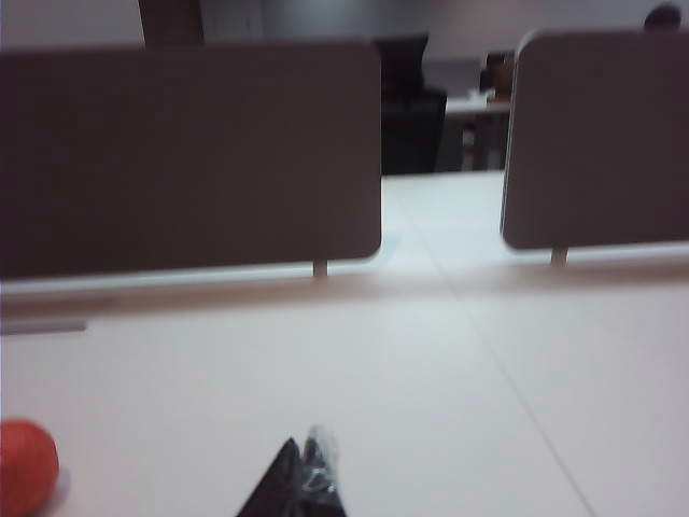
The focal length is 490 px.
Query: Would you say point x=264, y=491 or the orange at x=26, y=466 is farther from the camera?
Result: the orange at x=26, y=466
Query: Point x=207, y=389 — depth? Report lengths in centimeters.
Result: about 52.9 cm
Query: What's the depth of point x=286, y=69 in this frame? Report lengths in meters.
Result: about 0.672 m
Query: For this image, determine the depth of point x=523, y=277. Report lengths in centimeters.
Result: about 78.7 cm
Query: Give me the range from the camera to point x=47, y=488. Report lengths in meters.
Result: about 0.380 m
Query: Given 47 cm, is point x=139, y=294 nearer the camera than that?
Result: nope
